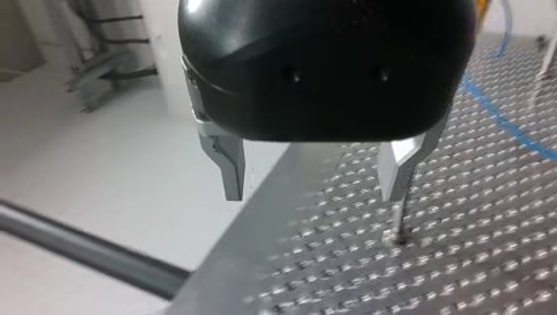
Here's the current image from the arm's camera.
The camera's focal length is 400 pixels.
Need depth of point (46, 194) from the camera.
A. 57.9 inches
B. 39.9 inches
A. 57.9 inches

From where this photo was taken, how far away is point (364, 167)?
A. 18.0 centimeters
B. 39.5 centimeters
B. 39.5 centimeters

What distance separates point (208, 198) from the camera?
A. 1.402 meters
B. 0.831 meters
A. 1.402 meters

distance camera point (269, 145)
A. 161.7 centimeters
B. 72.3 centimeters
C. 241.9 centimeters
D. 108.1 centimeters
A. 161.7 centimeters

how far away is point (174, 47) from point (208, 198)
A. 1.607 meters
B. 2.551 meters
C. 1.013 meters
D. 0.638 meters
D. 0.638 meters

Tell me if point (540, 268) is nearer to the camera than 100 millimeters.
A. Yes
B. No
B. No

